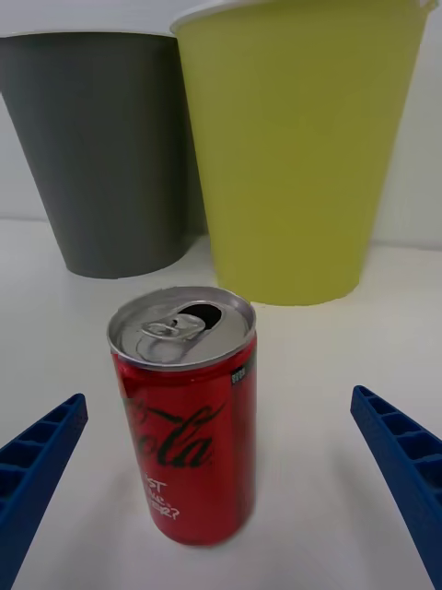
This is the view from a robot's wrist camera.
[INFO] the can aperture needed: 4.7 cm
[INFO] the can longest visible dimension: 10.8 cm
